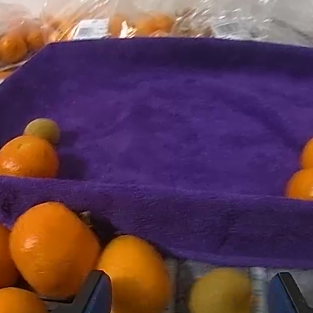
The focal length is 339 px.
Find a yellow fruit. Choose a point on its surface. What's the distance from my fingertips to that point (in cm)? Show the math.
Where the fingertips would meet: at (192, 285), depth ≈ 12.9 cm
Yellow fruit: at (221, 307), depth ≈ 12.7 cm
Ahead = object depth − fingertip depth = 12.7 − 12.9 = -0.2 cm
Right of the fingertips ≈ 1.1 cm
Down from the fingertips ≈ 0.8 cm
Straight-line distance = √(ahead² + right² + down²) = √((-0.2)² + 1.1² + 0.8²) = 1.4 cm
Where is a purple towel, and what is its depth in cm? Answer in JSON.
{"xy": [184, 104], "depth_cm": 26.1}
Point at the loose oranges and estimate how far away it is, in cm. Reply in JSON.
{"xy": [52, 252], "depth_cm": 12.5}
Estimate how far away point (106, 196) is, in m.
0.147
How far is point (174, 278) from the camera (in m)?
0.154
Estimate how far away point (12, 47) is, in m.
0.357
